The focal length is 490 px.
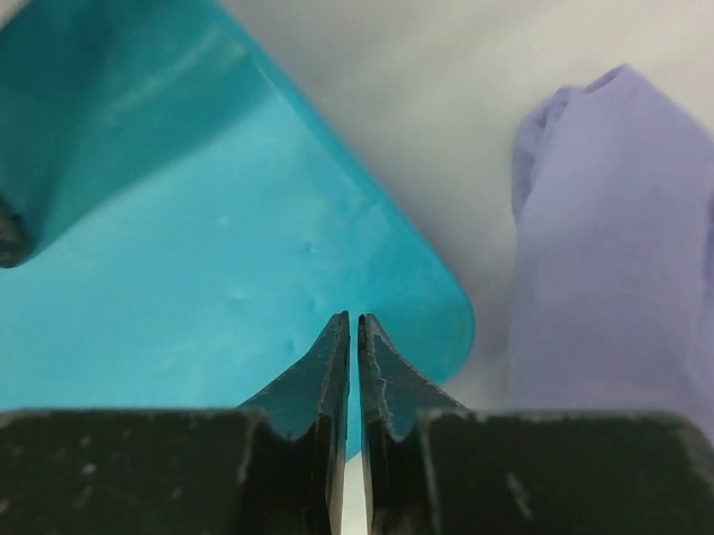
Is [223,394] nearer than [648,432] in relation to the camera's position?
No

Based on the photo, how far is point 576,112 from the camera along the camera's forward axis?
0.158 meters

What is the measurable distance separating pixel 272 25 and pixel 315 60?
0.023m

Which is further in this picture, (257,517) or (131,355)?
(131,355)

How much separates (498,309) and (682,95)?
12.6 cm

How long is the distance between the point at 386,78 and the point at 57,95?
0.128 meters

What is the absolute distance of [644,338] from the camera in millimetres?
145

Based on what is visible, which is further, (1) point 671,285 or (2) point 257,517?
(1) point 671,285

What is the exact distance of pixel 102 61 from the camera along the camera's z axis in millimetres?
149

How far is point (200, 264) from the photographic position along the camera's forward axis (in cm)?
16.4

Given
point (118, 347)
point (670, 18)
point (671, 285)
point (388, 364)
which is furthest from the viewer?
point (670, 18)

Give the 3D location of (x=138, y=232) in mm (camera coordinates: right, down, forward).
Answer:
(-73, -12, 163)

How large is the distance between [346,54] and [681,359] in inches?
6.75

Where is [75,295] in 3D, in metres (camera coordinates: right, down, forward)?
(-0.096, 0.010, 0.165)

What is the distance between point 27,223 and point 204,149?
0.207 ft

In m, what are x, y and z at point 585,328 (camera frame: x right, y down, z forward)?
(0.071, 0.019, 0.151)

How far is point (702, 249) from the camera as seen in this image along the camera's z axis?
14.6cm

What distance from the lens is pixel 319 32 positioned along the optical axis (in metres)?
0.212

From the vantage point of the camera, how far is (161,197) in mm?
160

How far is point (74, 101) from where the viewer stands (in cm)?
15.2

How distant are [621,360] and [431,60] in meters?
0.144

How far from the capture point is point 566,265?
15.4cm

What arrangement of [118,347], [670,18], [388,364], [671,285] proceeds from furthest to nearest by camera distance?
1. [670,18]
2. [118,347]
3. [671,285]
4. [388,364]
